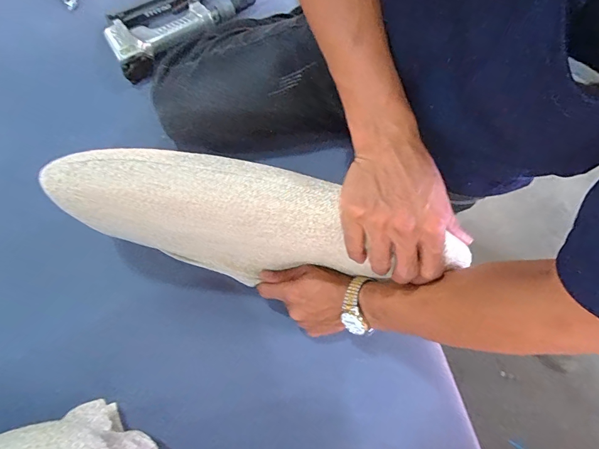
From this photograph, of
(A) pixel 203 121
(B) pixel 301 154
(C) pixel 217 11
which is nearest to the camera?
(A) pixel 203 121

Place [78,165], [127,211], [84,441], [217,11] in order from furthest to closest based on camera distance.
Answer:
[217,11]
[127,211]
[78,165]
[84,441]

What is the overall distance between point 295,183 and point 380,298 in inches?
5.98

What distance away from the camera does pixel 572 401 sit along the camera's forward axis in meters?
1.147

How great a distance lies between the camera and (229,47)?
47.5cm

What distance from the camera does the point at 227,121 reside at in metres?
0.492

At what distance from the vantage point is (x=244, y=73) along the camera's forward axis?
47.3 cm

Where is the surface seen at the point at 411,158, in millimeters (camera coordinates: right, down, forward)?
(95, -55, 316)

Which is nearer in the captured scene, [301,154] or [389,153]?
[389,153]

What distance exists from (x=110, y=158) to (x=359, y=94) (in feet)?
0.767

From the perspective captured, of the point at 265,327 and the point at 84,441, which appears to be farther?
the point at 265,327

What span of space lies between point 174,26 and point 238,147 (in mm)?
279

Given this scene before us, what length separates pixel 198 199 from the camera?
0.346 meters

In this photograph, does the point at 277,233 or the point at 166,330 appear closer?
the point at 277,233

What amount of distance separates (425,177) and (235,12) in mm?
514

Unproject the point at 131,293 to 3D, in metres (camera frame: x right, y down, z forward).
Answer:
(-0.231, 0.095, 0.514)

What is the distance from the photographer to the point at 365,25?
0.304 metres

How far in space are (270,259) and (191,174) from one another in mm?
152

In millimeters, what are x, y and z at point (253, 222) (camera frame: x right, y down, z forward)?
(-44, -2, 363)

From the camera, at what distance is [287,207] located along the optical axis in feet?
1.115

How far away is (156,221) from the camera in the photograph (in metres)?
0.397

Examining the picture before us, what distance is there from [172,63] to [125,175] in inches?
9.06

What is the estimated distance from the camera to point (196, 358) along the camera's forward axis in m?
0.492
